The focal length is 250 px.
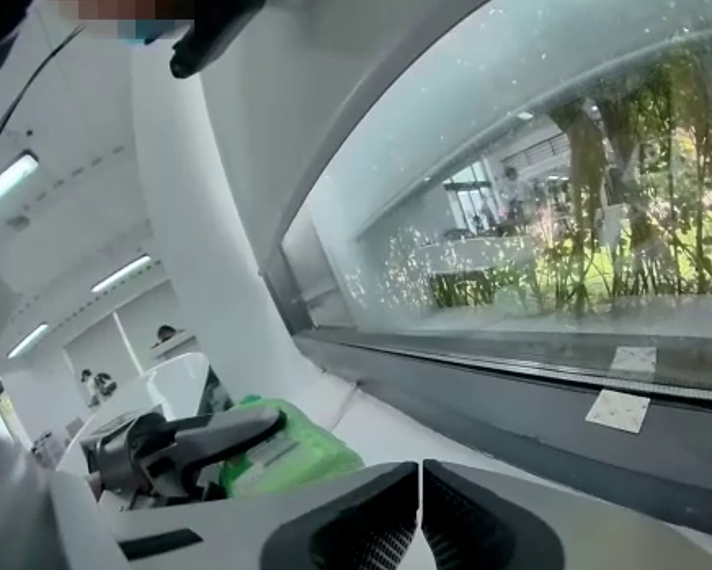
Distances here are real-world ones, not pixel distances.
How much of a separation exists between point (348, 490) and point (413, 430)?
0.902 feet

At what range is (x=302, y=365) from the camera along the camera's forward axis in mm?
717

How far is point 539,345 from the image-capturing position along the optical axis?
251mm

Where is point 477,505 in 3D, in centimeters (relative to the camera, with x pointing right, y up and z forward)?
(3.3, -6.4, 4.8)

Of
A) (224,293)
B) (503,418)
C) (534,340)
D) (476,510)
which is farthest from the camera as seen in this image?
(224,293)

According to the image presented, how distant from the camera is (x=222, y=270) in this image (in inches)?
26.47

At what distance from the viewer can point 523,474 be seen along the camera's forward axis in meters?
0.150

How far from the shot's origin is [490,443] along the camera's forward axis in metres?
0.188

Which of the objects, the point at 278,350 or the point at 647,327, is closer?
the point at 647,327

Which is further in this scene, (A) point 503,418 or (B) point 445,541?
(A) point 503,418

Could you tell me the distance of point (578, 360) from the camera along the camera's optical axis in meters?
0.187

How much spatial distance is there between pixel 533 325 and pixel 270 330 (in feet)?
2.116

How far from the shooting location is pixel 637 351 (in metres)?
0.142

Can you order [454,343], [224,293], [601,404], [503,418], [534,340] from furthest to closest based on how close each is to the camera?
[224,293]
[454,343]
[534,340]
[503,418]
[601,404]

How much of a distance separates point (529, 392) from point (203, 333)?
727 mm

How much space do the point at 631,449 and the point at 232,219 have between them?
2.860ft

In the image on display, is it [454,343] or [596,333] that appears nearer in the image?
[596,333]

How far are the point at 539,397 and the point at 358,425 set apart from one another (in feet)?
0.959

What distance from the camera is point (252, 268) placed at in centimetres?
70.5

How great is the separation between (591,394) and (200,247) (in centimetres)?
83.6

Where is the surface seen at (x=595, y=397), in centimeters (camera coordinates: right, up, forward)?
(20.3, -9.0, 13.3)

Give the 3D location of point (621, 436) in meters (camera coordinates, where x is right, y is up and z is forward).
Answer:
(0.186, -0.102, 0.089)

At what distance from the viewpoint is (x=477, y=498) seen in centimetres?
5.0
